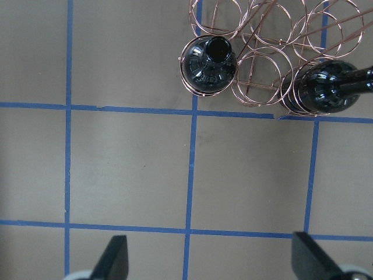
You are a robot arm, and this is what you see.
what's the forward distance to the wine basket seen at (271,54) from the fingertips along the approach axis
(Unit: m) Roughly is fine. 0.36 m
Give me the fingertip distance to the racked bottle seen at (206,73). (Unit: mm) 227 mm
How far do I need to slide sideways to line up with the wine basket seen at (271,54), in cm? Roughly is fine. 14 cm to the right
